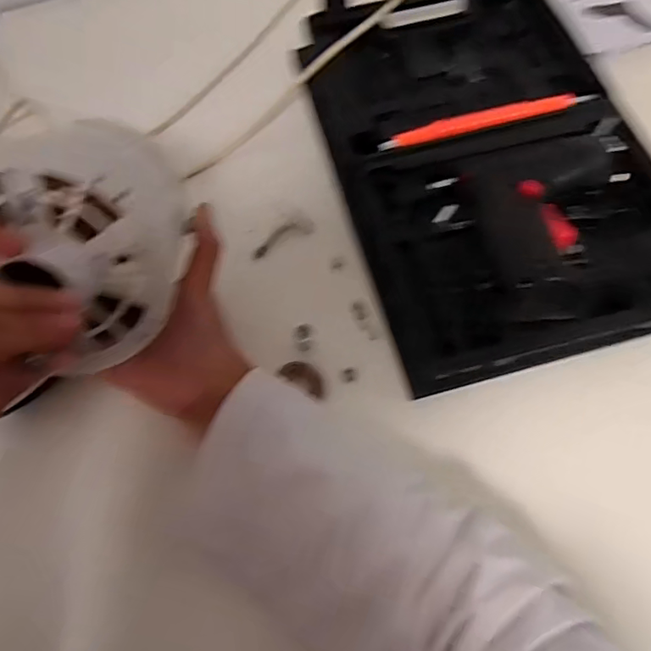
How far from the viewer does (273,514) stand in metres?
0.29

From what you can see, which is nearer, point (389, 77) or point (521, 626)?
point (521, 626)

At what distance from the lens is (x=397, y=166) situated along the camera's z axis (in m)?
0.38

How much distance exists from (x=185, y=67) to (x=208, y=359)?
16.00 inches

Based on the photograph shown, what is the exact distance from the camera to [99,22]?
50.2cm

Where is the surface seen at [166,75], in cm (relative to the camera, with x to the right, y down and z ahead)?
(-17.2, -27.1, 56.4)

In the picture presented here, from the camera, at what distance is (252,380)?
315mm

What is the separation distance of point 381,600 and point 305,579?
0.152 ft

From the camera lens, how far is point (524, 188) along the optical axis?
1.067 ft

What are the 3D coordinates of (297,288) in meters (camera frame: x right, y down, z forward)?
(-0.020, -0.027, 0.380)

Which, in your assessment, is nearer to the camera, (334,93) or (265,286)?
(265,286)

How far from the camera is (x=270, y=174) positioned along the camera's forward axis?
16.50 inches

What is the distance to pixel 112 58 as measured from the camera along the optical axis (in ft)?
1.71

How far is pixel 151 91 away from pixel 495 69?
35.1cm

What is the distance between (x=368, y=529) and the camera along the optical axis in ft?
0.87

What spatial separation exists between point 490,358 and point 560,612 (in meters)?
0.14

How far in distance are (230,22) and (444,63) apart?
274mm

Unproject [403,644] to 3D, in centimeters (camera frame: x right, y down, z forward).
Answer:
(3.7, 15.2, 24.8)

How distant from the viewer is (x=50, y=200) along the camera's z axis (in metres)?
0.21

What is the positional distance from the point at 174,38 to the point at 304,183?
0.915 feet

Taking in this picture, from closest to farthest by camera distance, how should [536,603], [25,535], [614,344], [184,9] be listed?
[536,603] → [25,535] → [614,344] → [184,9]

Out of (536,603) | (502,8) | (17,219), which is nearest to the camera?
(17,219)
